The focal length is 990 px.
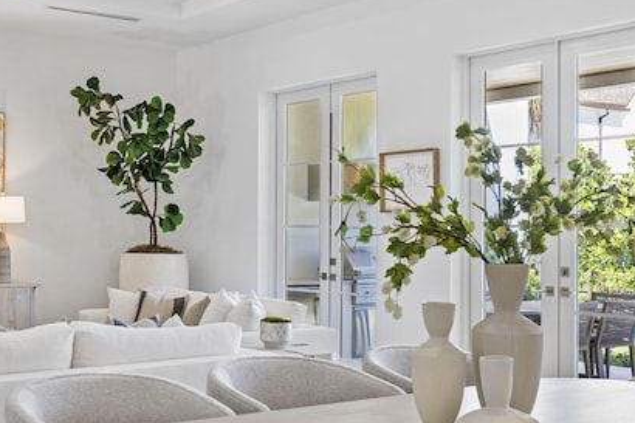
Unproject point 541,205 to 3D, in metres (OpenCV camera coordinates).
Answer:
(0.54, -0.01, 2.42)

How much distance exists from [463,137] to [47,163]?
258 inches

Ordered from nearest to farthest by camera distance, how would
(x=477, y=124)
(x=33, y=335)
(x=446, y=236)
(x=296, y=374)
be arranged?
(x=446, y=236) → (x=296, y=374) → (x=33, y=335) → (x=477, y=124)

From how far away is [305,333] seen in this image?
19.4ft

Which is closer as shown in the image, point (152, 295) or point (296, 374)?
point (296, 374)

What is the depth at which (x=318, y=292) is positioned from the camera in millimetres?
7903

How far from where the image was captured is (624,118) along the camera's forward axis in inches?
229

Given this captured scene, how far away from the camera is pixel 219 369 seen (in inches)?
114

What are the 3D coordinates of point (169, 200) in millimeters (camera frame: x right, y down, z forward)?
(-1367, -100, 9112)

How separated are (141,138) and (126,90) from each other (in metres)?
0.99

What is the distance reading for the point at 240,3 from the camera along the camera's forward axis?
7357 millimetres

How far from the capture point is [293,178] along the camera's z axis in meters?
8.24

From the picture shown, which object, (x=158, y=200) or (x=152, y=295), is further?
(x=158, y=200)

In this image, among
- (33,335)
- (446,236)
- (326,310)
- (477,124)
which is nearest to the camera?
(446,236)

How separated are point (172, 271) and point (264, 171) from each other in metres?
1.15

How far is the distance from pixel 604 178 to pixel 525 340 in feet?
11.6

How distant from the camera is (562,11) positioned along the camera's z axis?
6018 mm

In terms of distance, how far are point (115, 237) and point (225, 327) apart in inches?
176

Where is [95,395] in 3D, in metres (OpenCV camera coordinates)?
(-0.58, 0.48, 2.55)

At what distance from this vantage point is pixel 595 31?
235 inches

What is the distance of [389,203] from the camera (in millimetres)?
7132

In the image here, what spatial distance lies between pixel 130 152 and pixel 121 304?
1.34 m

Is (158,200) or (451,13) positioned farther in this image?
(158,200)
